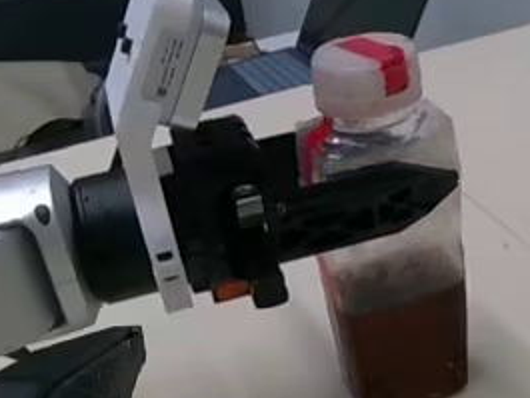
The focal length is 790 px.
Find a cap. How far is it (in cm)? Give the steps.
Position in the image: (365, 75)
Endpoints: (315, 84), (418, 71)
Size in the image = sqrt((418 - 315)^2 + (84 - 71)^2) = 104 px
Actual size ≈ 3.7 cm
Depth = focal length * actual size / size in the image = 790 * 3.7 / 104 = 28.1 cm
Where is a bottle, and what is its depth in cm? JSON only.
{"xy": [395, 287], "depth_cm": 32.8}
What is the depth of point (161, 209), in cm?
26.1
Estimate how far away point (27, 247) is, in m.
0.260
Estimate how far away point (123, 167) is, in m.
0.275
